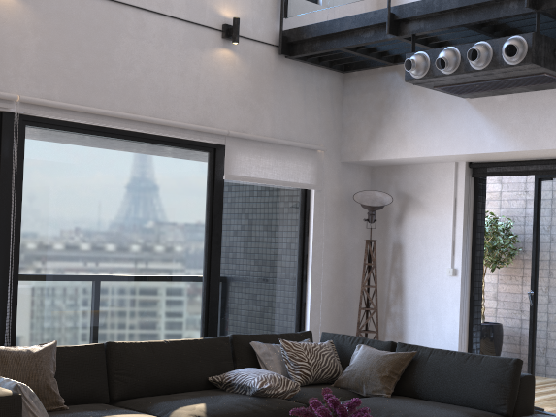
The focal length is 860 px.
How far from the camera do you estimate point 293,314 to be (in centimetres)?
697

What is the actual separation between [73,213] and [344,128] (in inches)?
101

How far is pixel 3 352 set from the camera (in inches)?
180

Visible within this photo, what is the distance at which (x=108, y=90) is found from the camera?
5731 mm

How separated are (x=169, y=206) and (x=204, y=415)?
6.07 feet

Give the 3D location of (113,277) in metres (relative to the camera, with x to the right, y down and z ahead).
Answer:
(-1.10, 0.47, 5.84)

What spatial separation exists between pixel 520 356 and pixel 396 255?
136 inches

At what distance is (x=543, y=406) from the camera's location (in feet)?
23.0

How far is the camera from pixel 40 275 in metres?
5.48

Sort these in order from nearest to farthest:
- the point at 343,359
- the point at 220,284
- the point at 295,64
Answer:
the point at 343,359 → the point at 220,284 → the point at 295,64

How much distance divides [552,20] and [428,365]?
7.71 feet

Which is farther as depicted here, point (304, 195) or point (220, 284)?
point (304, 195)

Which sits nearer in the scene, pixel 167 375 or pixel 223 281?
pixel 167 375

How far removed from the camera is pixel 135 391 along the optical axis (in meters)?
5.18

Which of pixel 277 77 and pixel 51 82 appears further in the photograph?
pixel 277 77

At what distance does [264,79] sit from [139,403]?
9.11 ft

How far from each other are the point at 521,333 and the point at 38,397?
670 centimetres

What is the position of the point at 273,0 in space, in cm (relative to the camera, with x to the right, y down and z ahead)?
(-3, -161, 673)

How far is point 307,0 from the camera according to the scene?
657cm

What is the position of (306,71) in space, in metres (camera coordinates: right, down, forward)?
(0.23, -1.10, 6.97)

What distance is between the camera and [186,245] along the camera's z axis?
625 centimetres

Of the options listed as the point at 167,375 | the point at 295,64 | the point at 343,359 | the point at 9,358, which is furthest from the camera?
the point at 295,64

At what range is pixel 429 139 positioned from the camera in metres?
6.56
